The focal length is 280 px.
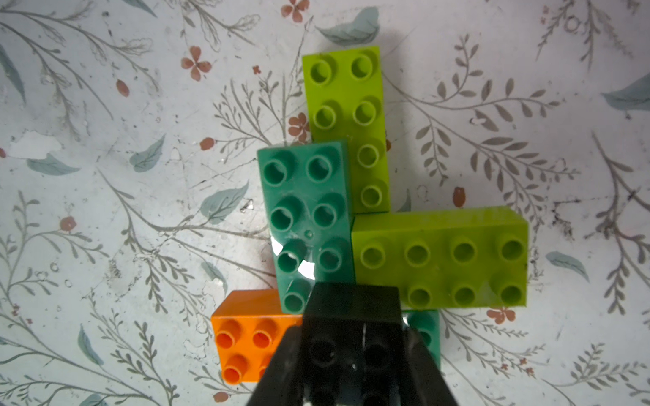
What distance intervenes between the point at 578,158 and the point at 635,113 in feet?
0.091

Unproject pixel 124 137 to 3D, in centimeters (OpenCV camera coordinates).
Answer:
(-10.5, -3.3, 16.0)

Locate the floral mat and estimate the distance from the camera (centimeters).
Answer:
(82, 155), 16.8 centimeters

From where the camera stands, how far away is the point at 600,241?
0.411 feet

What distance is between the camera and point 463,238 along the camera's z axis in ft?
0.318

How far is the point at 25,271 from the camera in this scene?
0.649ft

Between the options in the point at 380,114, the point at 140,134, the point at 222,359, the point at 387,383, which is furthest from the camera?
the point at 140,134

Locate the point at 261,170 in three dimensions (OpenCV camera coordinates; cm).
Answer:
(-2.2, -1.1, 10.4)

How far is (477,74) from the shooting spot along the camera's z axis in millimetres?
118

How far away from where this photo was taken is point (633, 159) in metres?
0.114

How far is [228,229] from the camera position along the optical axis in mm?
163

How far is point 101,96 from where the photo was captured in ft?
0.513

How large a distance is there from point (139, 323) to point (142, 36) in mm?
155

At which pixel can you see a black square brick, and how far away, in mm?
(354,358), 91 mm

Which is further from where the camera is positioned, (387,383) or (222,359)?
(222,359)

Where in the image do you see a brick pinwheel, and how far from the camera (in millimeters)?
(437, 260), 102 millimeters

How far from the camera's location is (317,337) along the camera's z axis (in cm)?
8.9

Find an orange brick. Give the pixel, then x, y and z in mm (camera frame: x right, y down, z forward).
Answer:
(244, 335), at (-33, 52, 129)

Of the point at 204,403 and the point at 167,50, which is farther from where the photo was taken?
the point at 204,403

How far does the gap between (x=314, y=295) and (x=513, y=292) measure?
73 millimetres

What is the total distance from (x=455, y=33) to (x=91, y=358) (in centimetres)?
28.0
